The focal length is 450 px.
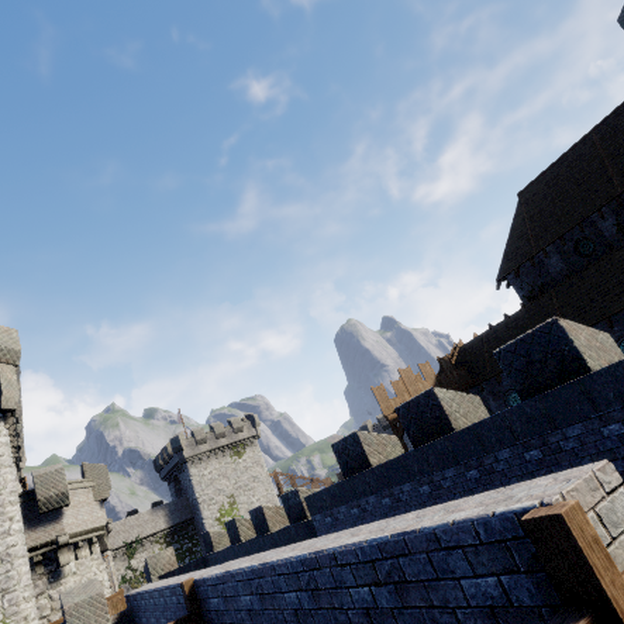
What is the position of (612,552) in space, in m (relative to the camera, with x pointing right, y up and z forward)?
(2.17, -1.75, 3.32)

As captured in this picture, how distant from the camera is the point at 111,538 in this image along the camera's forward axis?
4798 centimetres

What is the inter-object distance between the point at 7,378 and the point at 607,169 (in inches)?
1372

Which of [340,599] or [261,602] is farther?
[261,602]

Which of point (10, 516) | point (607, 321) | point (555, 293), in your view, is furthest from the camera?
point (555, 293)

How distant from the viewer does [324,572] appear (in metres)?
5.81

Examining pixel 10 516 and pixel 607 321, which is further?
pixel 607 321

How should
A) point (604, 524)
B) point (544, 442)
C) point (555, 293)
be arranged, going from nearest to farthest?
point (604, 524) → point (544, 442) → point (555, 293)

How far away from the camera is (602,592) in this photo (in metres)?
2.90

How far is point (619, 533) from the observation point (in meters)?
3.46

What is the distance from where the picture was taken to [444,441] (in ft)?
28.2

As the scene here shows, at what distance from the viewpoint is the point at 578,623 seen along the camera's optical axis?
2.83 metres

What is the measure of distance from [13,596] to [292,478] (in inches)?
1851

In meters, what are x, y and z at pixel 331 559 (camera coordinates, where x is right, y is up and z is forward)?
(0.24, -3.10, 5.64)

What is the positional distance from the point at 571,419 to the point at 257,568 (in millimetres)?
5476

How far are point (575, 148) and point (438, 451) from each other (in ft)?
101

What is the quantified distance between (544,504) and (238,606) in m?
7.11

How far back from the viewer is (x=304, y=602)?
6317 millimetres

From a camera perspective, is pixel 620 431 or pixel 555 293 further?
pixel 555 293

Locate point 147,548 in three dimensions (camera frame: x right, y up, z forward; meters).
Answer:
(-18.31, -26.22, 49.46)

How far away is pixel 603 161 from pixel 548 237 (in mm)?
5399

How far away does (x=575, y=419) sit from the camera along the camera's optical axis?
6636 mm

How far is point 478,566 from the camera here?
3860 mm
